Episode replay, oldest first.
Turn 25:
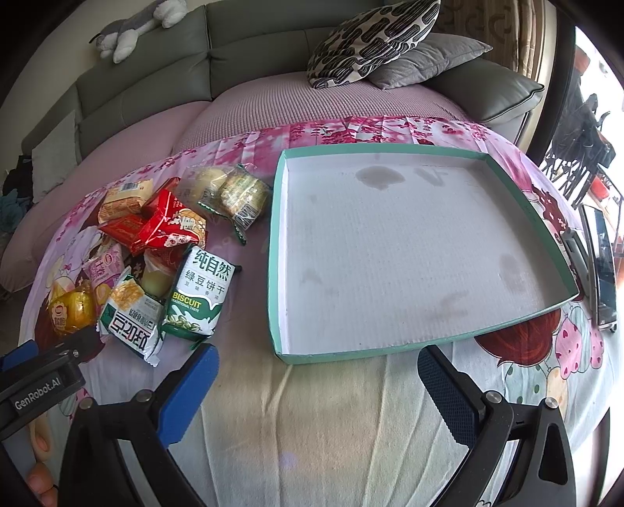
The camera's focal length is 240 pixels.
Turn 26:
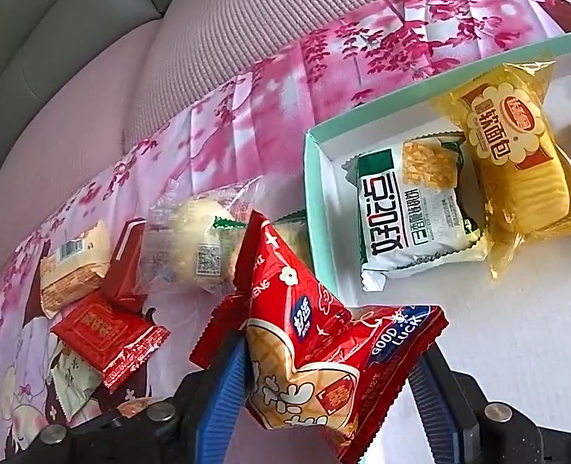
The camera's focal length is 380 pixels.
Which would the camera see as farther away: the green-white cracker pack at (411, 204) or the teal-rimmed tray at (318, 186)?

the teal-rimmed tray

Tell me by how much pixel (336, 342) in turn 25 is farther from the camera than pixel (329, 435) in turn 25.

3.7 centimeters

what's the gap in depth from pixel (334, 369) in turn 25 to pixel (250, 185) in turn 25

6.7 centimeters

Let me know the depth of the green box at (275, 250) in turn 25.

19.3 centimeters

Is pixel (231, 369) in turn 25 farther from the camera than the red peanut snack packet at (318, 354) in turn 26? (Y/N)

Y

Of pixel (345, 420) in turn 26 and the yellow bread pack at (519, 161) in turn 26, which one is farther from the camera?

the yellow bread pack at (519, 161) in turn 26

